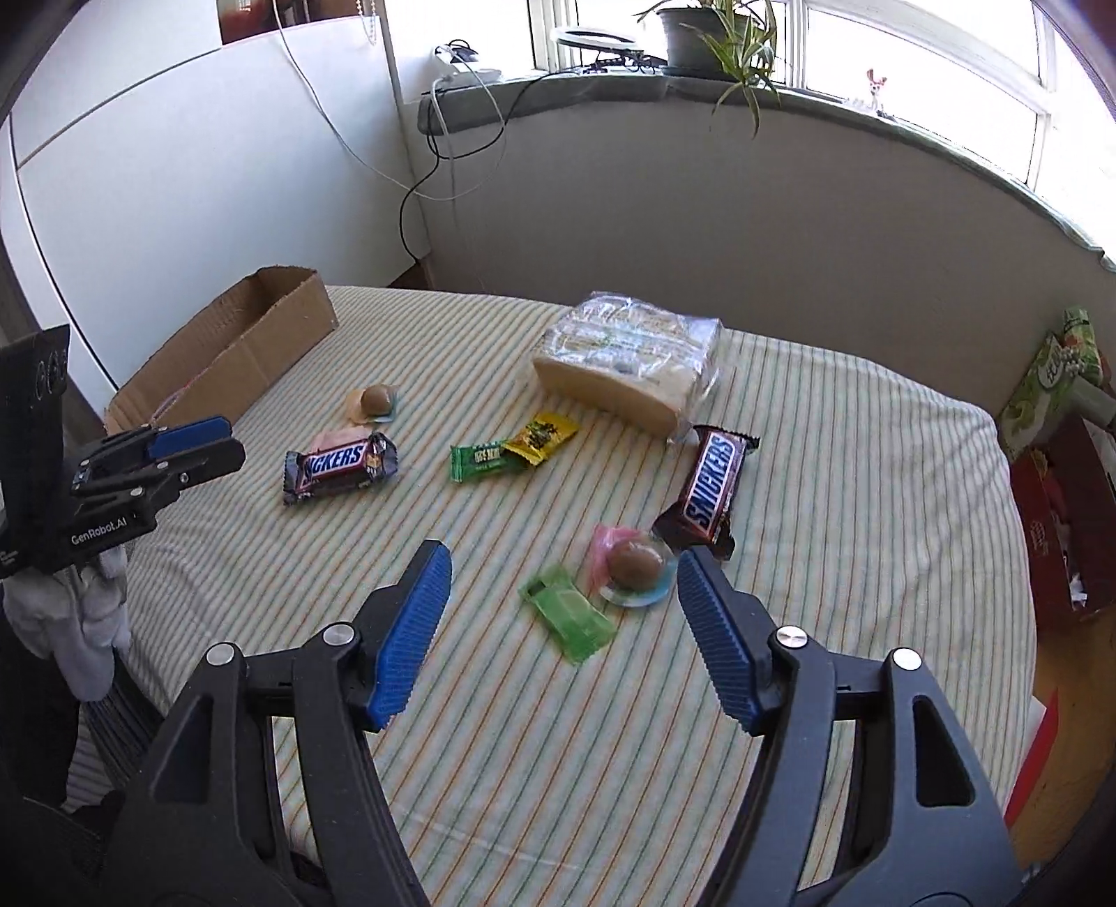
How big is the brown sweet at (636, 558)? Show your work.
Real size ≈ 2.4 cm
Opposite edges: (624, 587), (645, 538)
Size in the image = √((645 - 624)² + (587 - 538)²) = 53 px
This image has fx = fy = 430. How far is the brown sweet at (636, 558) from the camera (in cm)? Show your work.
Depth = focal length · real size / size in the image = 430 · 2.4 / 53 = 19.5 cm
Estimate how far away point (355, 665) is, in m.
0.07
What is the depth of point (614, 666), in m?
0.17
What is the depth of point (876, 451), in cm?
22.2
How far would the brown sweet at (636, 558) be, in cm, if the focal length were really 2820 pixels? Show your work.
Depth = focal length · real size / size in the image = 2820 · 2.4 / 53 = 127.7 cm
